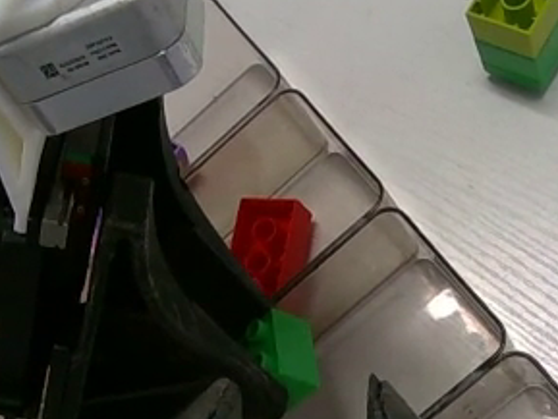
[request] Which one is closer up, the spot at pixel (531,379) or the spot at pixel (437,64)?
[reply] spot at pixel (531,379)
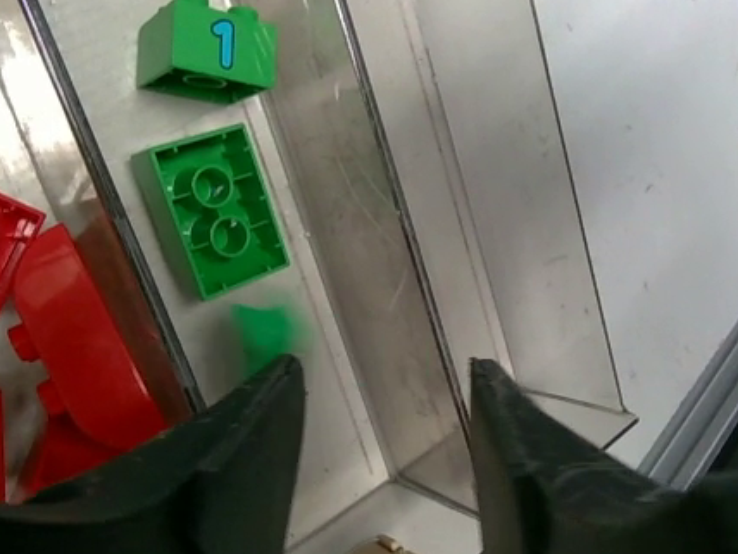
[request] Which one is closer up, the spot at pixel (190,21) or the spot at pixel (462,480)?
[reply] spot at pixel (190,21)
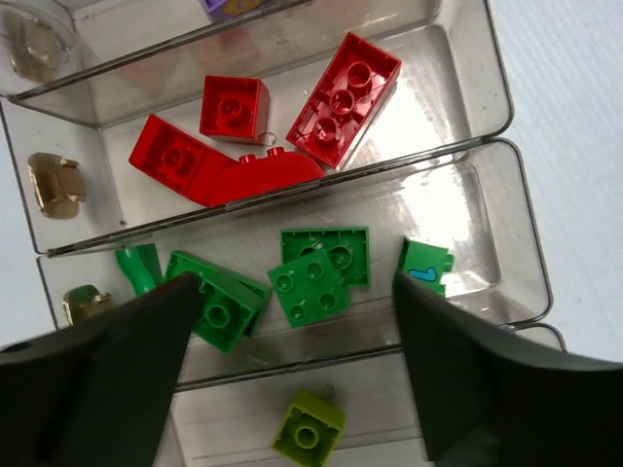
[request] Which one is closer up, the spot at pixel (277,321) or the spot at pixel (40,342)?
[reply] spot at pixel (40,342)
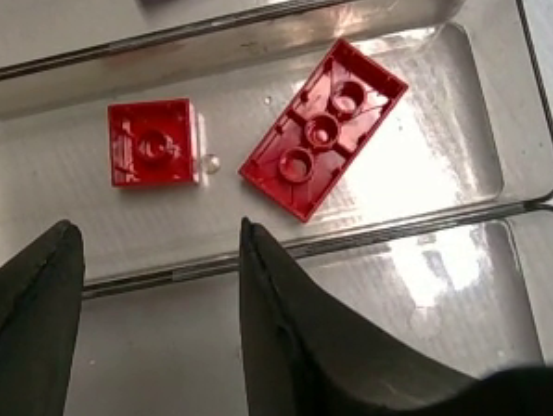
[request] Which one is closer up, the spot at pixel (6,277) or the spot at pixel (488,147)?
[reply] spot at pixel (6,277)
